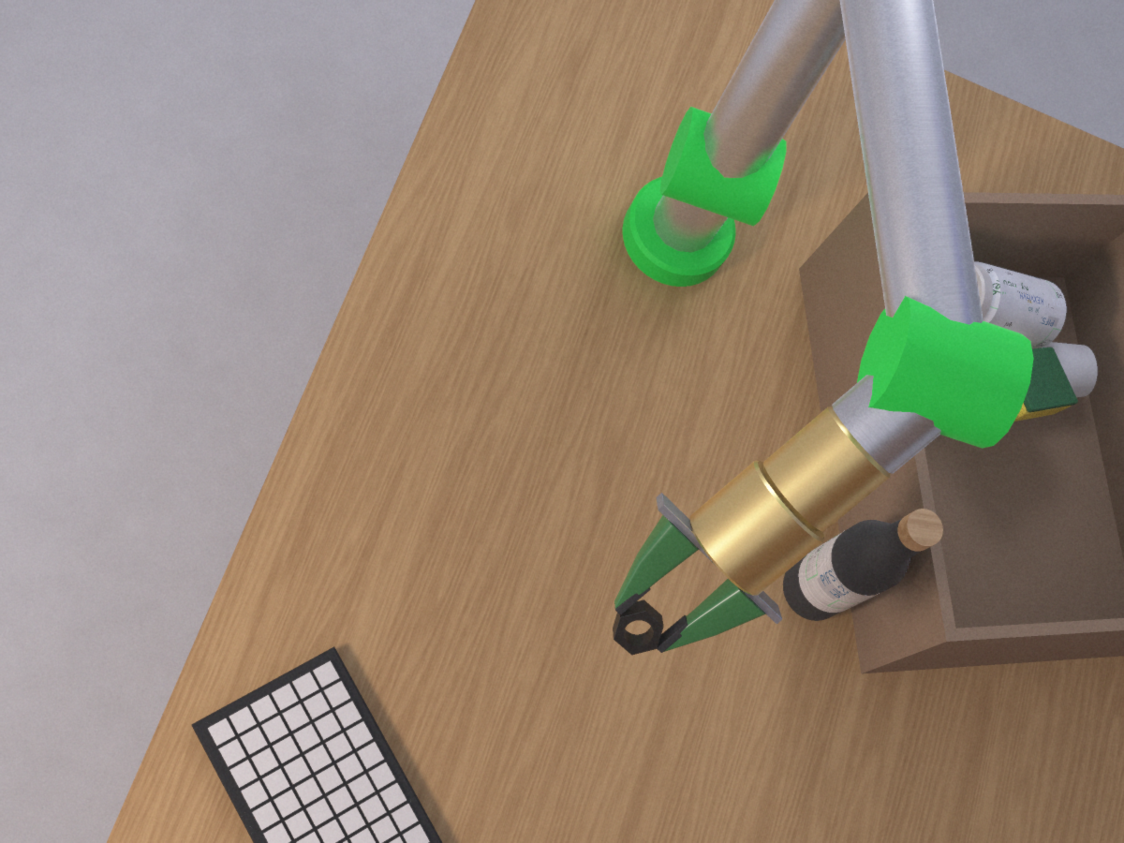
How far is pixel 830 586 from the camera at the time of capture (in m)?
1.270

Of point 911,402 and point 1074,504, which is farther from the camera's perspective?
point 1074,504

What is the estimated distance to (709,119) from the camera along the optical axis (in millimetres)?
1267

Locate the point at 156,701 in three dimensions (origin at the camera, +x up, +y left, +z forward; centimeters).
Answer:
(-34.0, 49.2, 180.6)

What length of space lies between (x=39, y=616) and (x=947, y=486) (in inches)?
42.82

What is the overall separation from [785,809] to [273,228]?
1.118 meters

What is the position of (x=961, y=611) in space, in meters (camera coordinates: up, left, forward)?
(-0.177, -0.373, 1.389)

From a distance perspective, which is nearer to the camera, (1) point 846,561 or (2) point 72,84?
(1) point 846,561

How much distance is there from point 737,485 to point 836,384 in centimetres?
40.3

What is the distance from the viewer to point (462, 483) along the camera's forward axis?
1.325 m

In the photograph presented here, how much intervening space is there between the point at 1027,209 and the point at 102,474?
1.160 meters

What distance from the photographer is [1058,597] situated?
141.6 cm

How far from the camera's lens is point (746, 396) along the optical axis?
1.413m

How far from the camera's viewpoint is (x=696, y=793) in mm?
1284

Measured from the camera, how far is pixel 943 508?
141.9 cm

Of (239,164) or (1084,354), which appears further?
(239,164)

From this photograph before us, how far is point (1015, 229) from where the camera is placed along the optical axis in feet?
4.598

